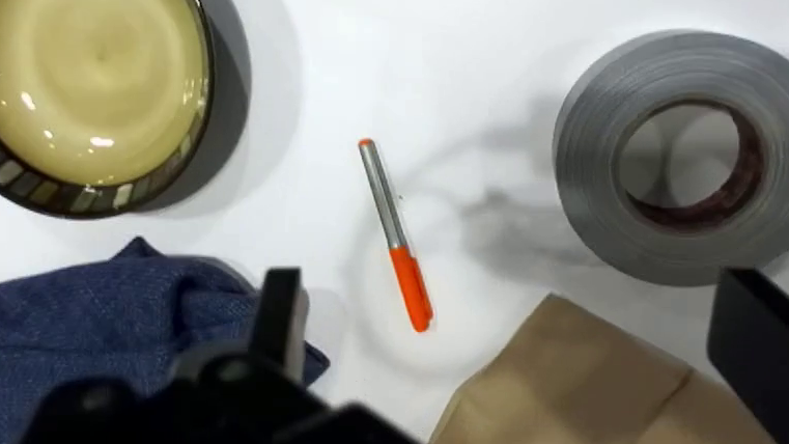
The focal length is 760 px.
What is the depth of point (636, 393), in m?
0.52
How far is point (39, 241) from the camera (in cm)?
57.2
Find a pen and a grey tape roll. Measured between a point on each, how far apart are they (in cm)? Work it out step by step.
Pen: at (398, 237), depth ≈ 52.3 cm
Grey tape roll: at (694, 156), depth ≈ 47.9 cm
Offset in the image plane ≈ 19.1 cm
Depth offset = 52.3 - 47.9 = 4.4 cm
Straight-line distance = √(offset in the image plane² + depth offset²) = √(19.1² + 4.4²) = 19.6 cm
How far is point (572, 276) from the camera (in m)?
0.51
